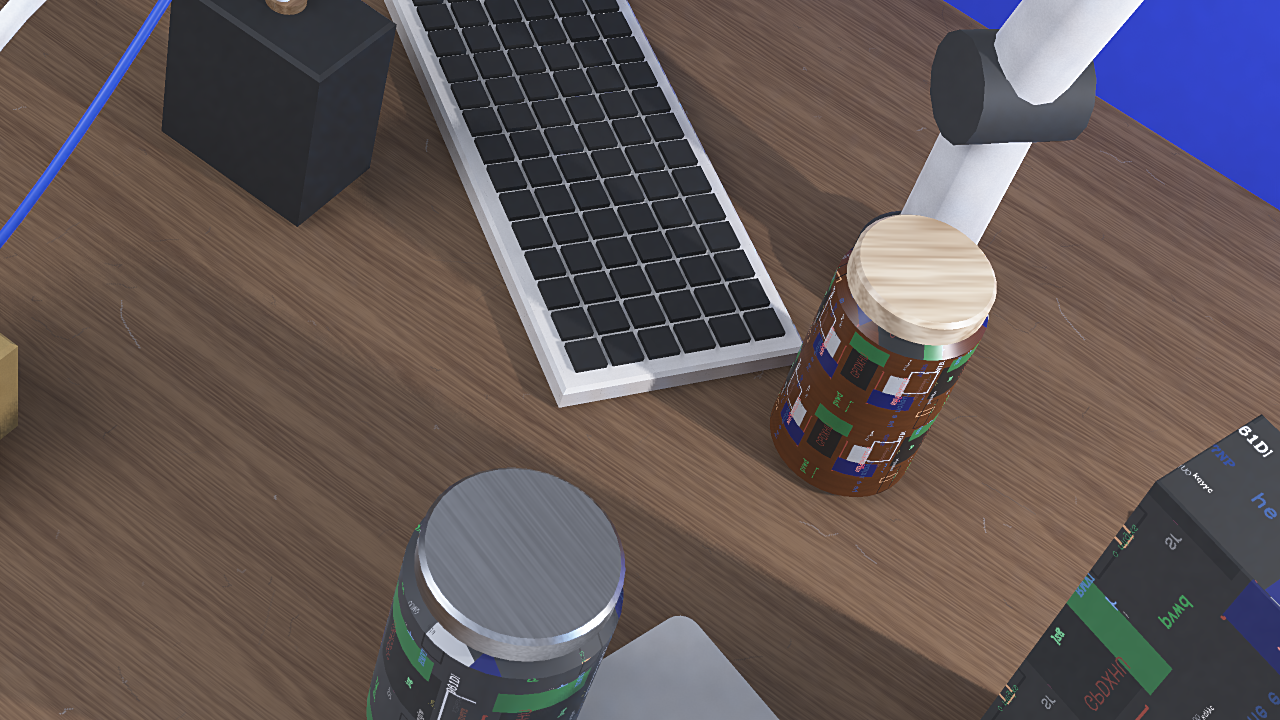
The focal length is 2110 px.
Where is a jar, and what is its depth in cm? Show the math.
Position in the image: (501, 603)
Opposite edges: (398, 580), (611, 636)
Apparent size = sqrt((611 - 398)^2 + (636 - 580)^2) = 220 px
Physical size ≈ 8.2 cm
Distance from the camera = focal length * physical size / apparent size = 2110 * 8.2 / 220 = 78.6 cm
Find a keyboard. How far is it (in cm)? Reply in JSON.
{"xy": [594, 196], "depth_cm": 105.4}
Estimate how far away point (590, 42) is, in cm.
112.2
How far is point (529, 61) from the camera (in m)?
1.102
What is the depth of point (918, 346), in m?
0.906
